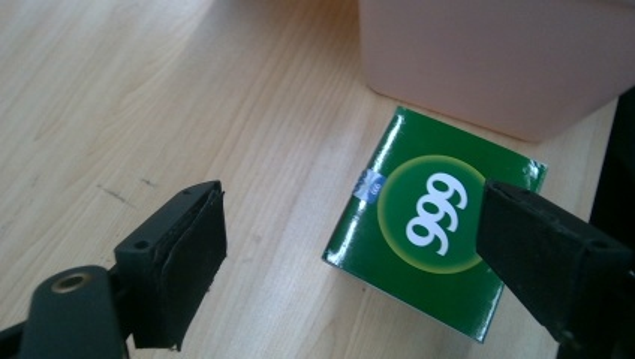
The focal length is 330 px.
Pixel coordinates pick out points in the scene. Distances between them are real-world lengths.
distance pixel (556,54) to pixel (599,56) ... 0.7 in.
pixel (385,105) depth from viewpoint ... 10.8 in.
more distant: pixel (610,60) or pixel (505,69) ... Pixel (505,69).
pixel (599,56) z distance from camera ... 6.7 in.
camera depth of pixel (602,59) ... 6.7 in.
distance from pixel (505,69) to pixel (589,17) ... 1.9 in.
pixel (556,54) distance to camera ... 7.0 in.
